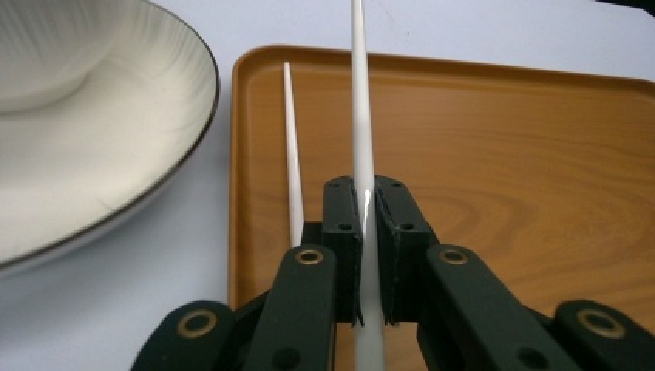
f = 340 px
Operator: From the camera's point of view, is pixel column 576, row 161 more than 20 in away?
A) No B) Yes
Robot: A) No
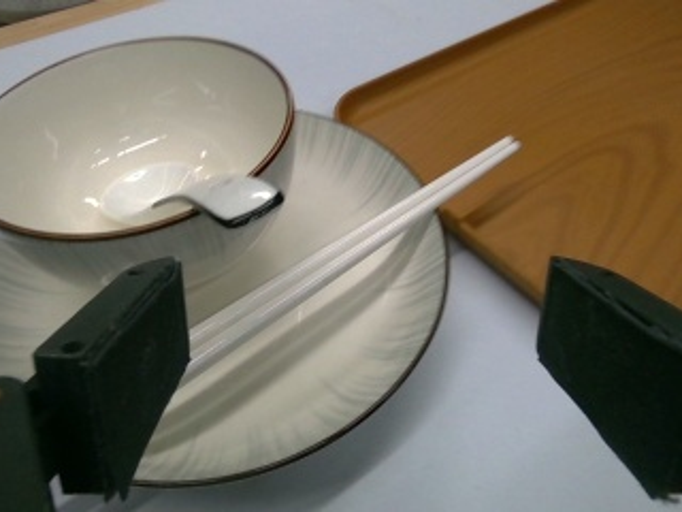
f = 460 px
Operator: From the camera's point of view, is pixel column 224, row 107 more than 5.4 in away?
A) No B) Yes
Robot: B) Yes
